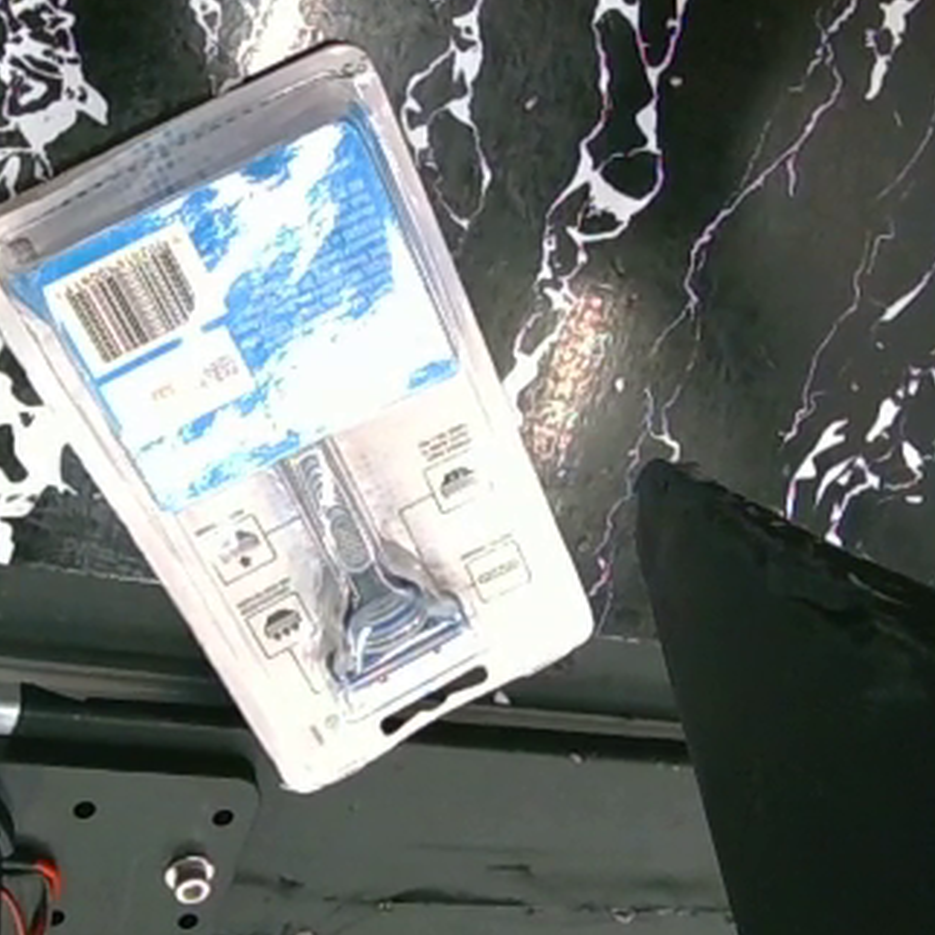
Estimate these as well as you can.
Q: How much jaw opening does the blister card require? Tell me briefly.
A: Close to 10.4 cm.
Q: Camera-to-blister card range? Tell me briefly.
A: Roughly 25.8 cm.
